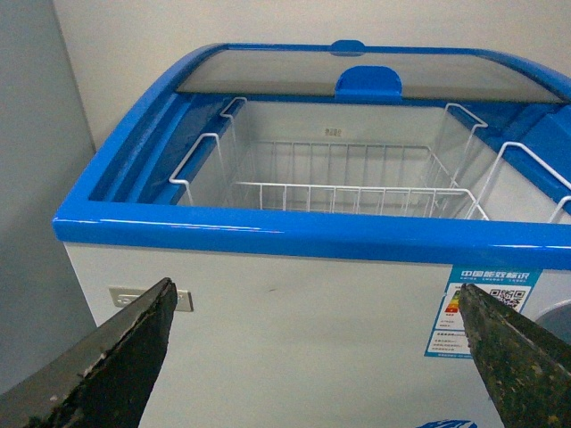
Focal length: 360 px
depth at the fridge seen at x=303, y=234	25.3cm
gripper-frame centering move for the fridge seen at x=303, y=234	right 0.4cm and down 6.6cm
